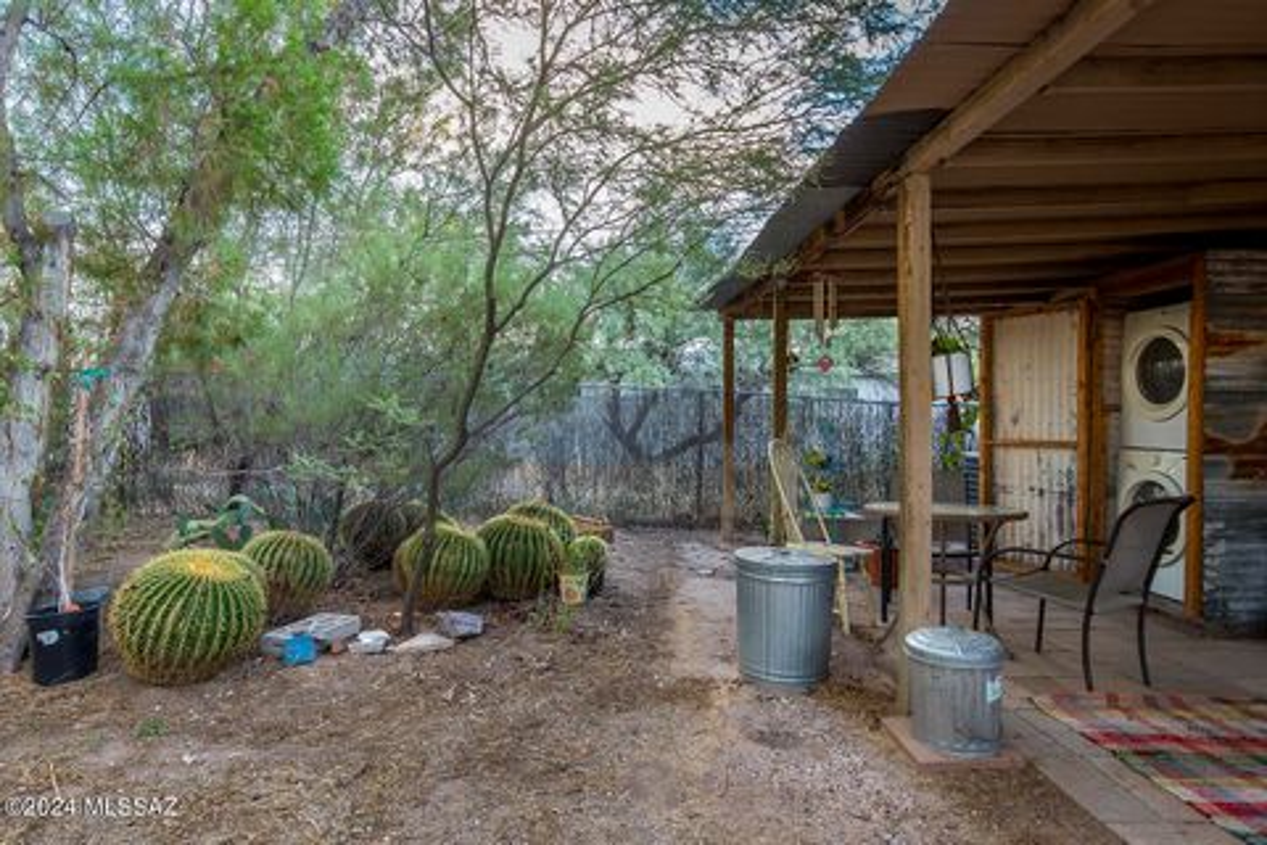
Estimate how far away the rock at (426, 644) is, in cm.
379.0
